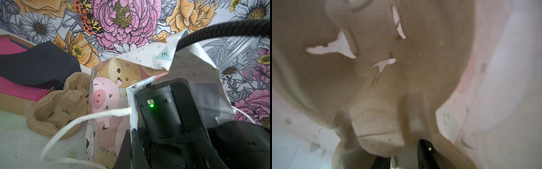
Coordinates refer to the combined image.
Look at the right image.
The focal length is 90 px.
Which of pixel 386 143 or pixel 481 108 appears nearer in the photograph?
pixel 386 143

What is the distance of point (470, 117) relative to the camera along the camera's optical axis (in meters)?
0.146

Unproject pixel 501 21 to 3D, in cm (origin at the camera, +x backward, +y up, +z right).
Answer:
(-17.2, 11.7, 17.7)

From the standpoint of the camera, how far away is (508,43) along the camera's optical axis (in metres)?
0.164

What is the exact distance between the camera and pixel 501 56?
161mm

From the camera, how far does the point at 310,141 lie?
0.493 feet

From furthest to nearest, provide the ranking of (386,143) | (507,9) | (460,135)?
(507,9), (460,135), (386,143)

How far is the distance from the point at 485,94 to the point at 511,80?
48mm

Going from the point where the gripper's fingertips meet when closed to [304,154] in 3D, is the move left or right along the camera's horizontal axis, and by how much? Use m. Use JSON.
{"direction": "left", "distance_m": 0.157}

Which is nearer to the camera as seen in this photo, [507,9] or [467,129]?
[467,129]

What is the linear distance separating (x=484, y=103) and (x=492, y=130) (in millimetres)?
38

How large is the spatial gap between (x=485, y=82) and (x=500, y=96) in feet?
0.094

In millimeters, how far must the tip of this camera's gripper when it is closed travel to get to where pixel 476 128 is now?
122

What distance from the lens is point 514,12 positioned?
0.572ft

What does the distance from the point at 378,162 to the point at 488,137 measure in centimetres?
16.4

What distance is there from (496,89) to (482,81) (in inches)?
0.89

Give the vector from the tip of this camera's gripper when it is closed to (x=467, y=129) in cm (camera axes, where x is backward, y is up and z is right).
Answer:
(-4.9, -0.6, 9.8)

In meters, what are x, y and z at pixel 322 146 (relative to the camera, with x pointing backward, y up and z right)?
(-0.149, -0.083, -0.130)

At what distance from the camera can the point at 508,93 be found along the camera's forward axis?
15.0 centimetres

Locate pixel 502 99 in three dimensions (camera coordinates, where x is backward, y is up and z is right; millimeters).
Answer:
(-149, -15, 155)

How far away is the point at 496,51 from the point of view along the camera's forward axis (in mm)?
163

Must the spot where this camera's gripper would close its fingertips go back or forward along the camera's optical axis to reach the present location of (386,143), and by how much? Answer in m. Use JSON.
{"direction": "back", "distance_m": 0.022}

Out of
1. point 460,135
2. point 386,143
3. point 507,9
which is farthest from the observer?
point 507,9

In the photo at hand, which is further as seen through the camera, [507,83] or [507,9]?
[507,9]

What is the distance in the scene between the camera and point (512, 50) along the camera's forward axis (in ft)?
0.532

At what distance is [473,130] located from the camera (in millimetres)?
143

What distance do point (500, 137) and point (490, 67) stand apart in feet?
0.335
